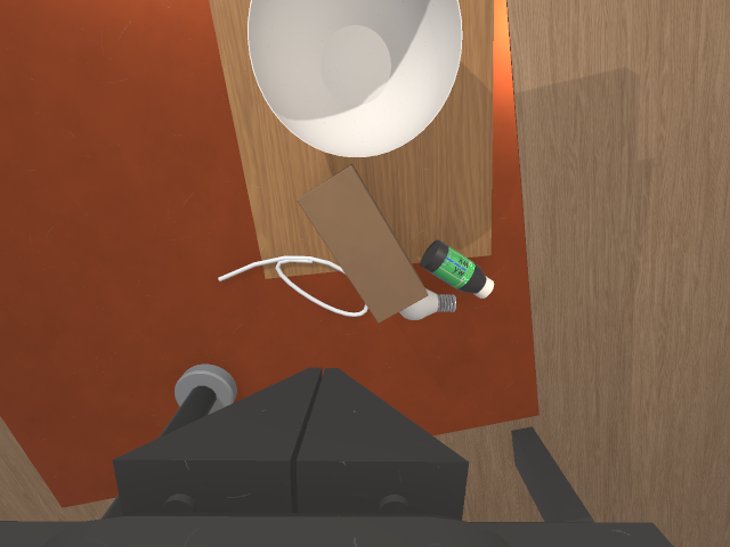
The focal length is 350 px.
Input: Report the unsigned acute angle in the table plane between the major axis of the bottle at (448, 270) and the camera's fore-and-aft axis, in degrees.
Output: about 53°
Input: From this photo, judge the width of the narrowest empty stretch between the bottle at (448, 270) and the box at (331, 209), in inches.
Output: about 0.3 inches
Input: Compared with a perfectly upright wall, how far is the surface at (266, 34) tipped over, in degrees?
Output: about 28°
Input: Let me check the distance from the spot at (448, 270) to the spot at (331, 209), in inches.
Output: about 7.2 inches
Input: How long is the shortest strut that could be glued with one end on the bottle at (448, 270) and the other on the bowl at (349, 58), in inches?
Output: about 5.6 inches
